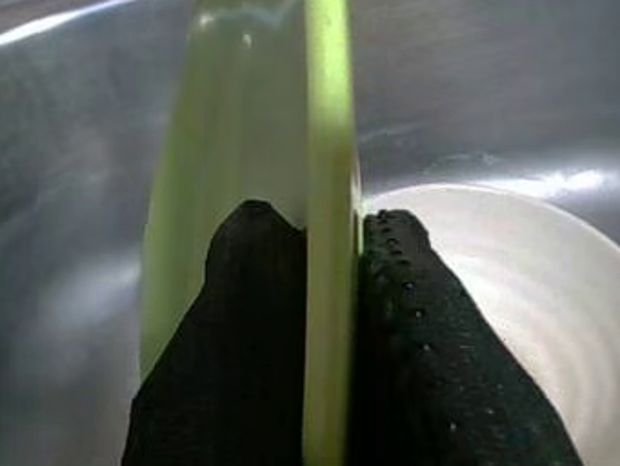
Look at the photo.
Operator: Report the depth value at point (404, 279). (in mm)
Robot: about 74 mm
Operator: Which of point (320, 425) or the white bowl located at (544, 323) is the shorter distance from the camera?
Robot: point (320, 425)
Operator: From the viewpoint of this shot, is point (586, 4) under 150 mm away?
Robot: nope
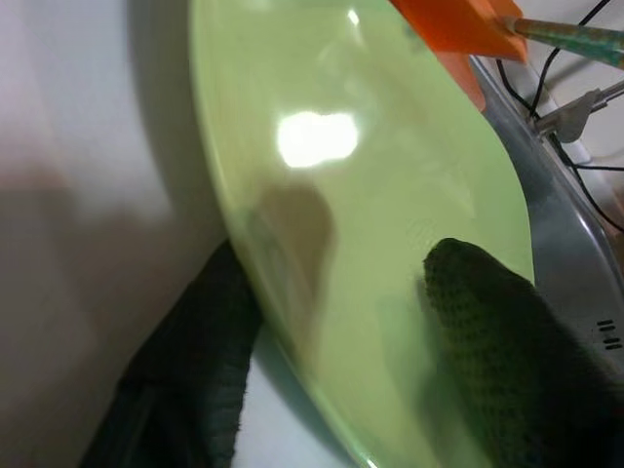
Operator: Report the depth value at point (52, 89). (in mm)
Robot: about 91 mm
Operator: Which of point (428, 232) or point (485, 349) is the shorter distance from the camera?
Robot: point (485, 349)
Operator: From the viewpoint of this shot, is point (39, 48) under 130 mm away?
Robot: yep
